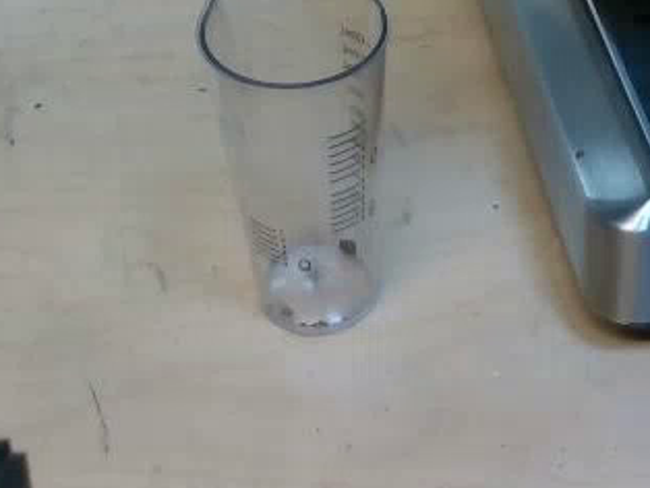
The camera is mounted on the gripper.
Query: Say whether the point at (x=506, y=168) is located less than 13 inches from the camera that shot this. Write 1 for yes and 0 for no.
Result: 0
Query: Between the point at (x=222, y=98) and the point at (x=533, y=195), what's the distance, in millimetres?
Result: 150 millimetres.
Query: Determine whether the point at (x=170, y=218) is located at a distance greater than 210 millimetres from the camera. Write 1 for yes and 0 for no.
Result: 1
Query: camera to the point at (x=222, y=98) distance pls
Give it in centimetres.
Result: 33.9 centimetres.
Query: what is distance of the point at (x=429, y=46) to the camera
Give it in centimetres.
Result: 50.5 centimetres.
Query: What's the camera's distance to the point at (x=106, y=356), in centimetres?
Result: 40.9 centimetres.
